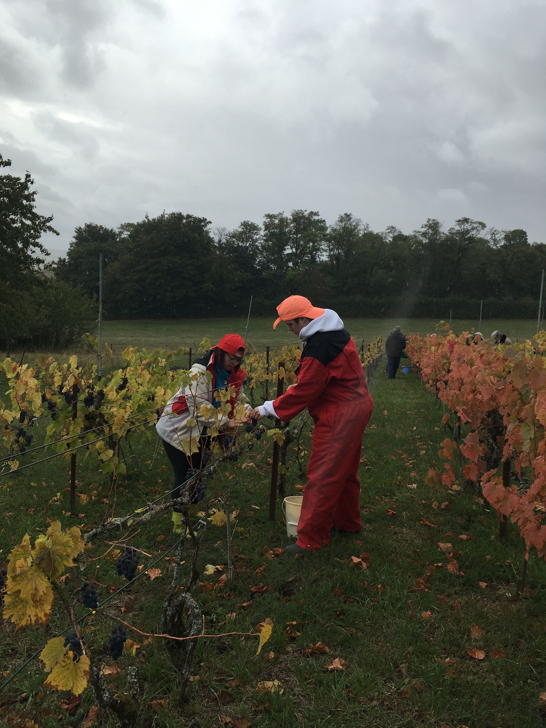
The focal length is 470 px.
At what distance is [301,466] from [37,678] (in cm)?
313

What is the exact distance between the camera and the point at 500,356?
14.2 feet

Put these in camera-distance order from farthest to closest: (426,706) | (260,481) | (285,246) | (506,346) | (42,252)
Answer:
1. (285,246)
2. (42,252)
3. (260,481)
4. (506,346)
5. (426,706)

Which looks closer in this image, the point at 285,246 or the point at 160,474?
the point at 160,474

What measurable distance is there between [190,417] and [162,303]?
3865 cm

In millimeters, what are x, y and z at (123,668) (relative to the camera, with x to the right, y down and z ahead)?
(-709, 1443, 2252)

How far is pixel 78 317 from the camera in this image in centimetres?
2173

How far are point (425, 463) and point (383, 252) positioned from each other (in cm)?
4308

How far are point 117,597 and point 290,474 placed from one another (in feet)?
8.07

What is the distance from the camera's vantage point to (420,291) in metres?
43.5

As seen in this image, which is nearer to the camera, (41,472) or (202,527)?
(202,527)

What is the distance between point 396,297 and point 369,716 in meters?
43.4

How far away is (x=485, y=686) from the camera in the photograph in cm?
213

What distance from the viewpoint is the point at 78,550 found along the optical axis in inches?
57.7

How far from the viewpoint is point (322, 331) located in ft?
10.1

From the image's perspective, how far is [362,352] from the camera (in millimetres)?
12500

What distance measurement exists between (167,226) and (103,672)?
44433 mm

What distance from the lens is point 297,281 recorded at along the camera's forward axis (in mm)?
41125

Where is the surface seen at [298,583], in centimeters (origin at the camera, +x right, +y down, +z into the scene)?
(16, 138, 298)

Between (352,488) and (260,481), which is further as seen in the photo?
(260,481)

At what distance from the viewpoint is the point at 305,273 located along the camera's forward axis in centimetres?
4144

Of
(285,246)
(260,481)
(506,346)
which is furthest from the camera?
(285,246)

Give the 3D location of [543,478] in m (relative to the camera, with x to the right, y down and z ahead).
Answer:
(1.18, 0.50, 2.08)
